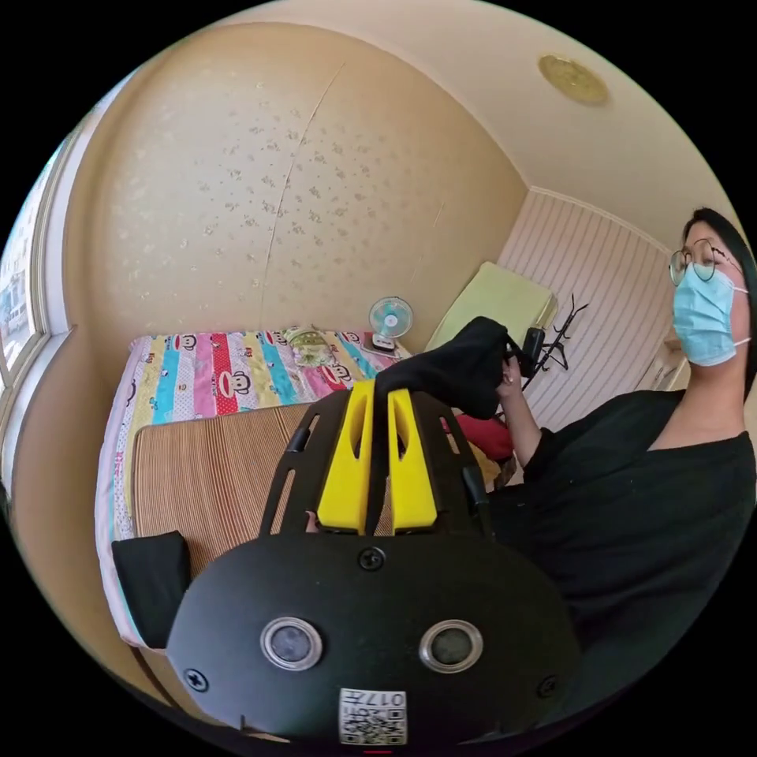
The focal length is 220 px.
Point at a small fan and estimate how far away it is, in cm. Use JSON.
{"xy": [390, 319], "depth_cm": 187.6}
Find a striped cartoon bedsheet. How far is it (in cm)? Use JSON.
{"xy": [264, 359], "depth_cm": 137.5}
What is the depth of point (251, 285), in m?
1.326
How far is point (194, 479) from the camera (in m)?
0.665
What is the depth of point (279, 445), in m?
0.963
